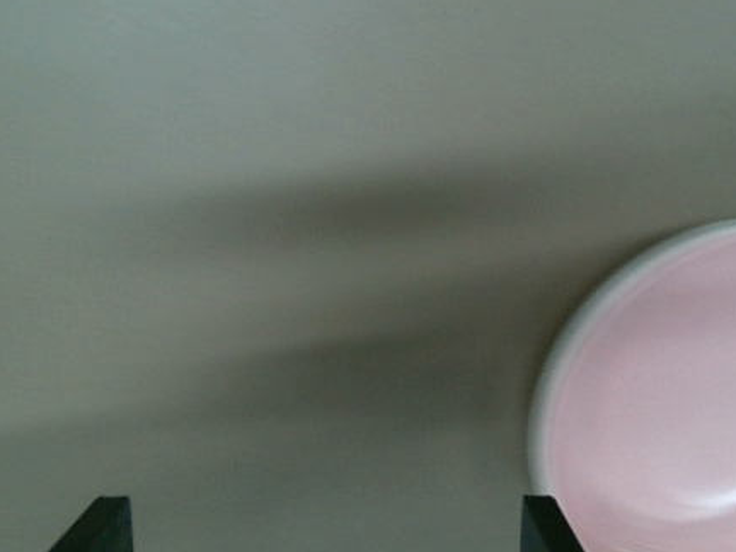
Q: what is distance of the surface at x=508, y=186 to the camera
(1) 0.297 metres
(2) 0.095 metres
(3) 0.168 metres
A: 1
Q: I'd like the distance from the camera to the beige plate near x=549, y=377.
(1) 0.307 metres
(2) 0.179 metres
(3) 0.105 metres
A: 1
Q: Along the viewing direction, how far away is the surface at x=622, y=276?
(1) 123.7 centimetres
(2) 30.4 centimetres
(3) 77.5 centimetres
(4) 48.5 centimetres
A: 2
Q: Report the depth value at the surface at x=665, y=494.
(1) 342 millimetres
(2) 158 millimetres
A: 1
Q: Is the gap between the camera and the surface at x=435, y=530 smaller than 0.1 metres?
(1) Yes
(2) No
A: 2
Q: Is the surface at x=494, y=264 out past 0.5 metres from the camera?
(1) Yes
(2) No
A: 2
